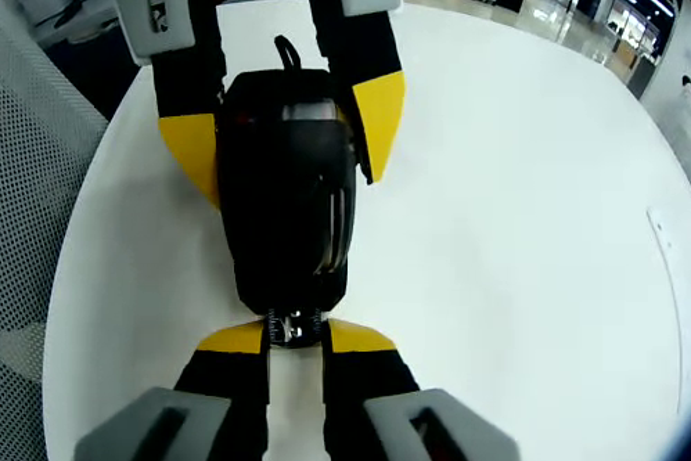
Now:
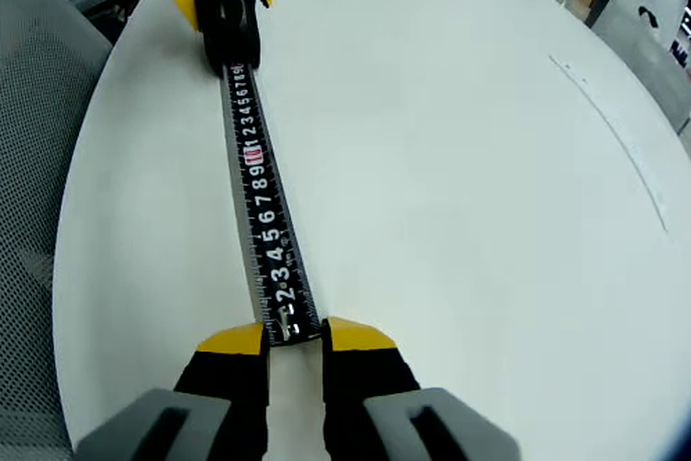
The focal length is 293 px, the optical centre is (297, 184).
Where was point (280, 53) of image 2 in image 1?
[372, 261]
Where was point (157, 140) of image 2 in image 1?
hidden
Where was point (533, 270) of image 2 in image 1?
out of view
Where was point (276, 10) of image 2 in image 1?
hidden
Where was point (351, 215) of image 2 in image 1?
out of view
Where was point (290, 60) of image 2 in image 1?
[387, 285]
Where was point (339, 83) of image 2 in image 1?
[456, 353]
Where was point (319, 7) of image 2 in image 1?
[426, 131]
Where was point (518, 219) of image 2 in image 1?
out of view
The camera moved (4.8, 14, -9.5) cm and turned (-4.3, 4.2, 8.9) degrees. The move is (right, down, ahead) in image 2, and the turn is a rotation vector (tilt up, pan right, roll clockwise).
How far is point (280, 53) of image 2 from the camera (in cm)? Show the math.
Match in image 1: (372, 261)
Lens distortion: too large to triangulate
Estimated depth ≈ 24.3 cm
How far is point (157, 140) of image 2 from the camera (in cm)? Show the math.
Match in image 1: hidden, so can't triangulate
Estimated depth ≈ 19.2 cm
